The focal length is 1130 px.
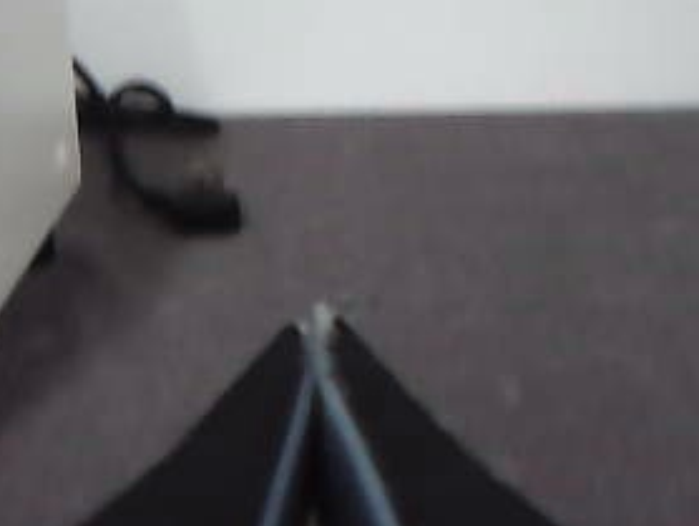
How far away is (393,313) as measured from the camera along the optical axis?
0.52 meters

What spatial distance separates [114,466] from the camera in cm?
41.2

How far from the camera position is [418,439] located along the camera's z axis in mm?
102

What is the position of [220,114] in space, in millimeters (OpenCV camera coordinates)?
(-89, -102, 772)

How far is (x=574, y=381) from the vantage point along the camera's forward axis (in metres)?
0.47

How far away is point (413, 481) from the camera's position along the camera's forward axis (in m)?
0.09

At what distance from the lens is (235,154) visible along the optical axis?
0.70m

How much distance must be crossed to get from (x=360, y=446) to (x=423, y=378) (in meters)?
0.37

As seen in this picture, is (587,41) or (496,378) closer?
(496,378)

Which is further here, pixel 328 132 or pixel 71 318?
pixel 328 132

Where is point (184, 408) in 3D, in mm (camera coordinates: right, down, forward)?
(-63, 56, 444)

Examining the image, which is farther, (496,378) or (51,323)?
(51,323)

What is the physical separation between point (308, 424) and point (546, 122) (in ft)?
2.19

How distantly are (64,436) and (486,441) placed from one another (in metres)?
0.15

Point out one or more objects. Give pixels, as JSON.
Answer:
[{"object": "black cord", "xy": [197, 207]}]

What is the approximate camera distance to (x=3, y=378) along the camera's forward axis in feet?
1.51

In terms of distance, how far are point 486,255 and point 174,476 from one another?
48.7 centimetres

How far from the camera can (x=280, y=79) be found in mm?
768
